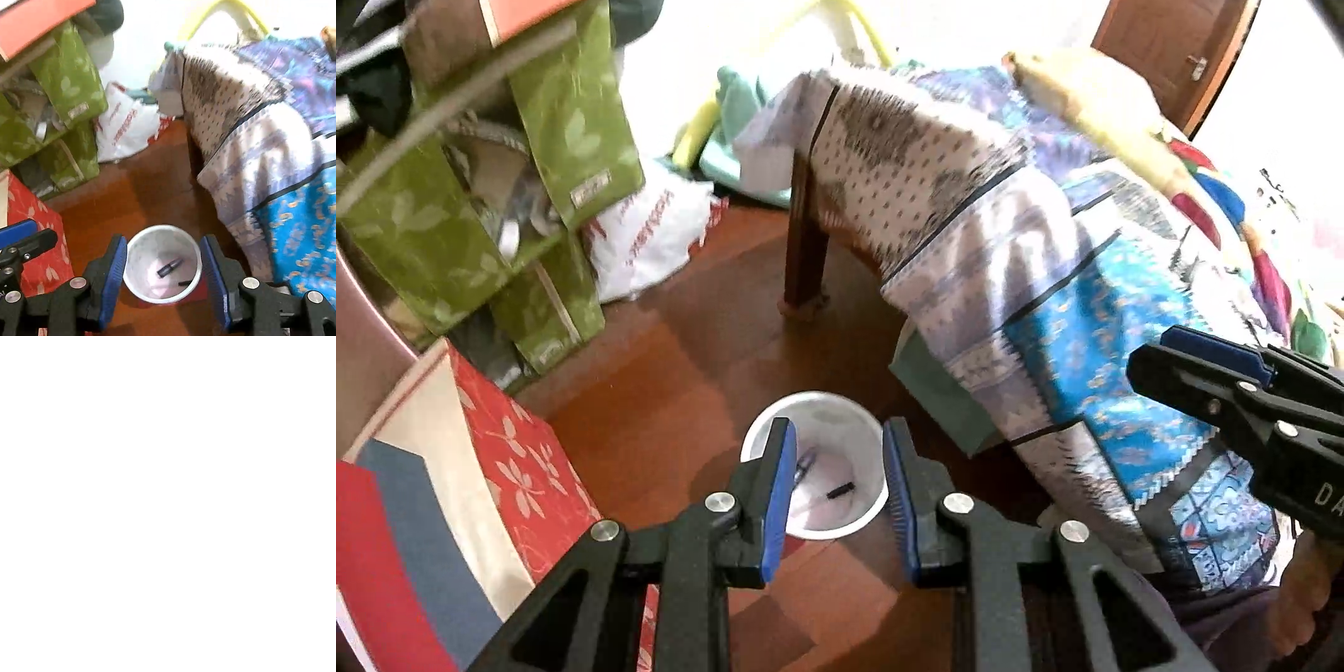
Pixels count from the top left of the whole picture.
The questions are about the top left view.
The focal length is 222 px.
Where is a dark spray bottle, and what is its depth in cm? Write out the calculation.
Pixel: (170, 267)
Edge pixels: (158, 275), (183, 259)
Apparent span = sqrt((183 - 158)^2 + (275 - 259)^2) = 30 px
Physical span: about 8.5 cm
Depth = focal length * physical span / apparent span = 222 * 8.5 / 30 = 62.9 cm
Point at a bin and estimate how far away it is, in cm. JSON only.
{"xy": [164, 228], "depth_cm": 51.6}
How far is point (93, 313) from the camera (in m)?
0.07
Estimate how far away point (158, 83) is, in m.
0.49
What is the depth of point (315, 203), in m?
0.23
